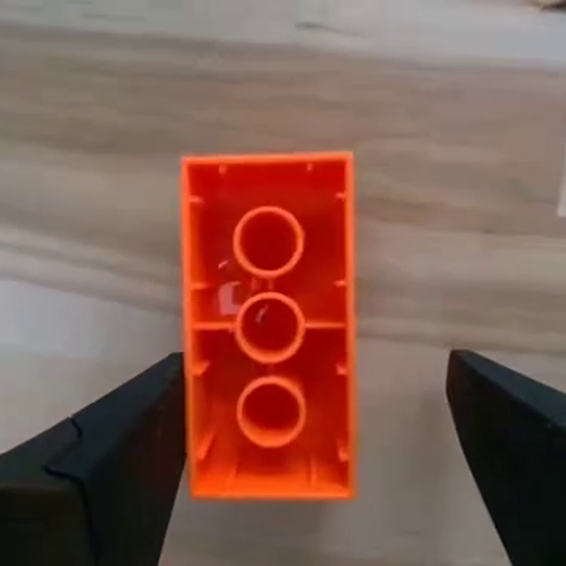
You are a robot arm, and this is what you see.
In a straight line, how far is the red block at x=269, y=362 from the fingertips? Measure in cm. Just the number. 1.9
